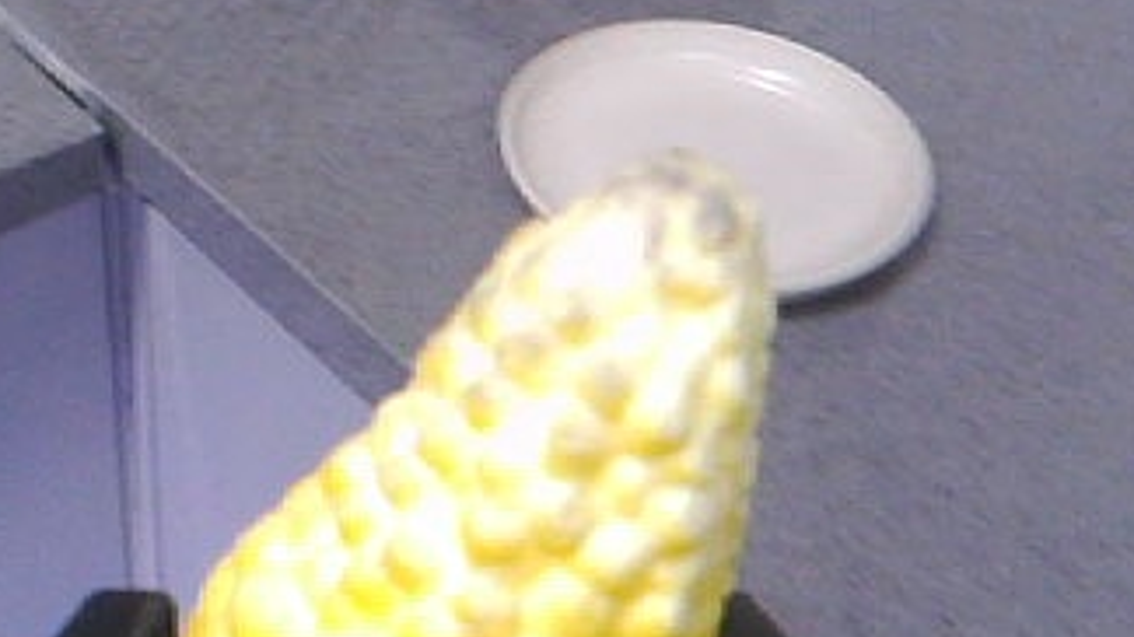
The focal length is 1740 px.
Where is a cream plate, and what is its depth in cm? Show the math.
Position in the image: (827, 152)
Edges: (514, 74), (924, 216)
Apparent size = √((924 - 514)² + (216 - 74)²) = 434 px
Real size ≈ 20.5 cm
Depth = focal length × real size / apparent size = 1740 × 20.5 / 434 = 82.2 cm
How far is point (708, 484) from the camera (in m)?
0.101
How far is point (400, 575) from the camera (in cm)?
10.2
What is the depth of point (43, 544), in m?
1.058
